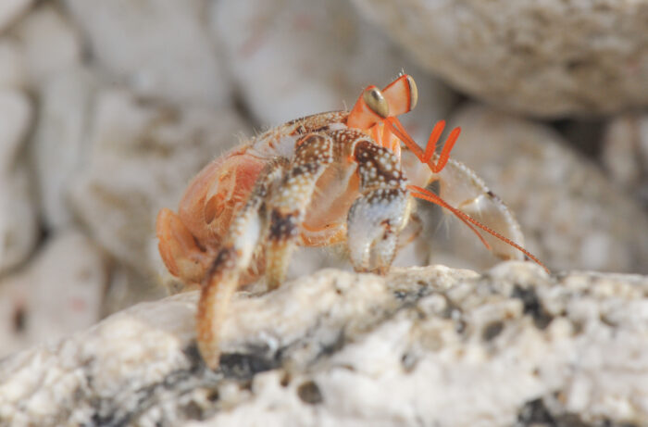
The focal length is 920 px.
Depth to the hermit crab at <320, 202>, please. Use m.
Roughly 0.093 m from the viewpoint.
